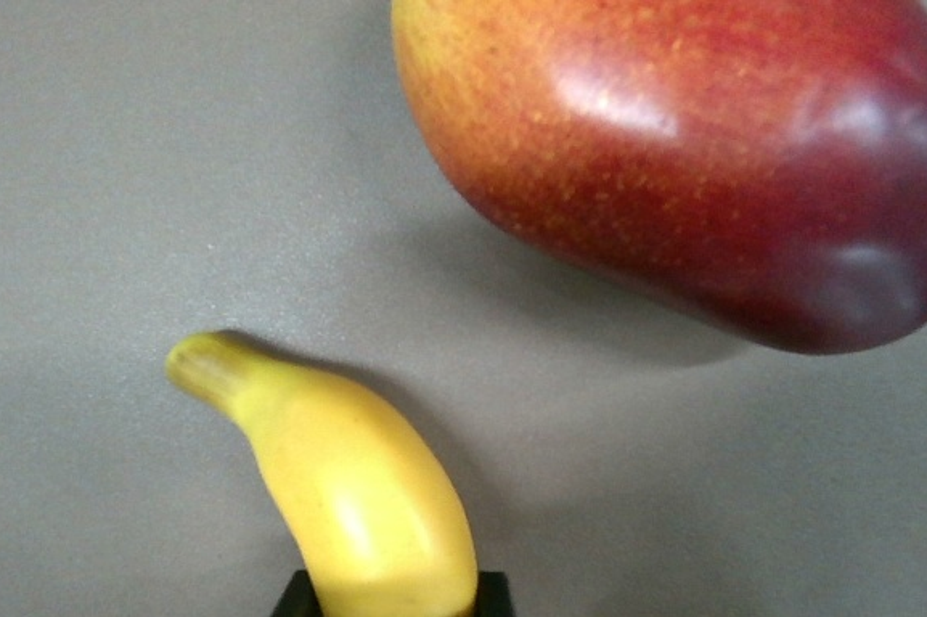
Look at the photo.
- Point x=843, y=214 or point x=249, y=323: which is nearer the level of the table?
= point x=249, y=323
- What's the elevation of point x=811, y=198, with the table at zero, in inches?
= 2.2
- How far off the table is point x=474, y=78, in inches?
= 1.8
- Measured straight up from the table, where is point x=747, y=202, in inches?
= 2.2
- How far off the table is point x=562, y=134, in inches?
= 2.0
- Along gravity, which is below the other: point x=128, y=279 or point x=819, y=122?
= point x=128, y=279
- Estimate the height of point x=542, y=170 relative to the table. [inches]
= 1.9
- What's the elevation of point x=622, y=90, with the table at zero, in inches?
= 2.2
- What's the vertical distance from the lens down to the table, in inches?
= 6.3
